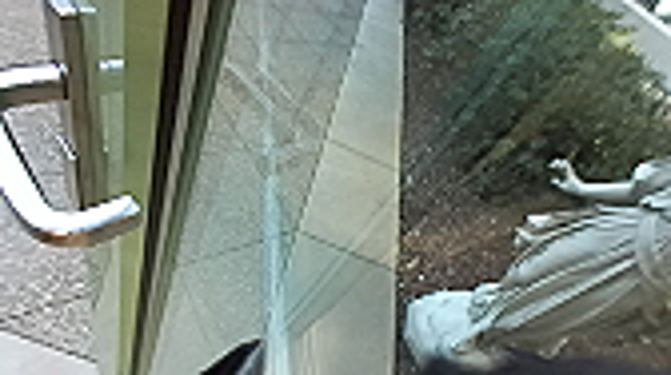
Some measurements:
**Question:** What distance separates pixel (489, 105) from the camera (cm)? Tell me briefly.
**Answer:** Somewhere near 23.4 cm.

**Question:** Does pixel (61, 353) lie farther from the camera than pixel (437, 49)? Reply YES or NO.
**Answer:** YES

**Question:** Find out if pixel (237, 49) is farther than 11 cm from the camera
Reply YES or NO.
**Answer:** YES

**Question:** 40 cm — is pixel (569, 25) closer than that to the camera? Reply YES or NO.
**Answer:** YES

